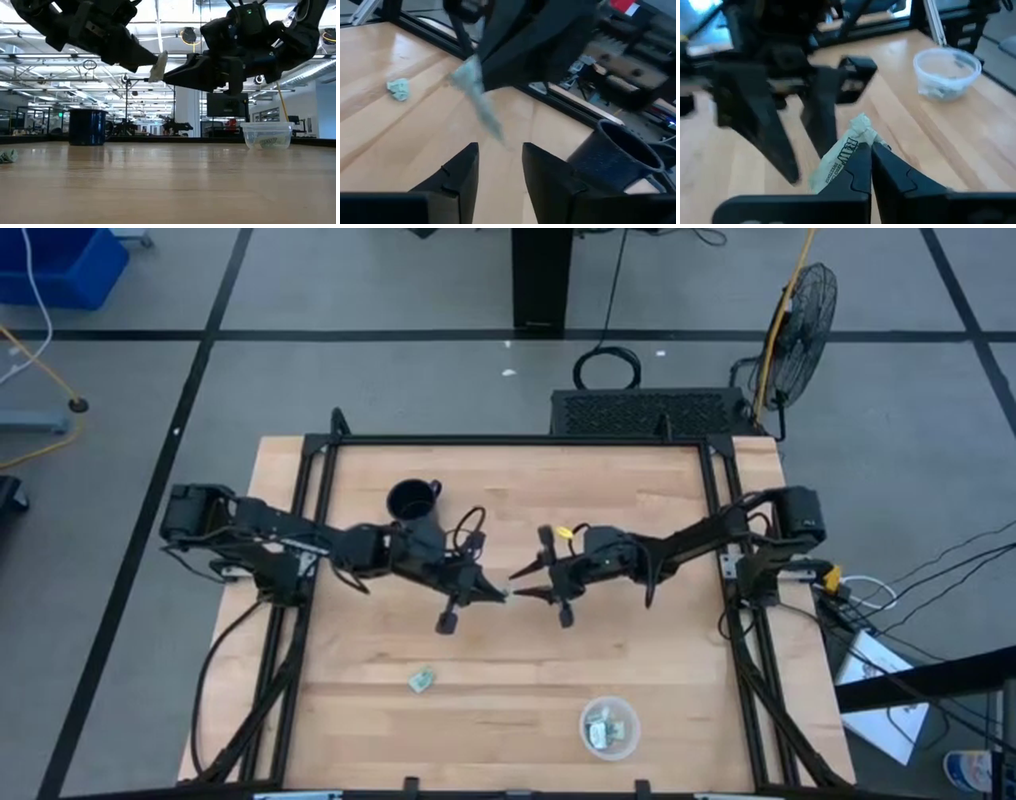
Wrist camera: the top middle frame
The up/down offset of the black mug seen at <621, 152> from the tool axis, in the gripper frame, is 8.3 cm down.
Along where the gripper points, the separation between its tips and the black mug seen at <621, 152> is 13.6 cm.
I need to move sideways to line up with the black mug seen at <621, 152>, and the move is 17.5 cm right.
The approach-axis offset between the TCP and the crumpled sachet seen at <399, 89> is 20.8 cm.
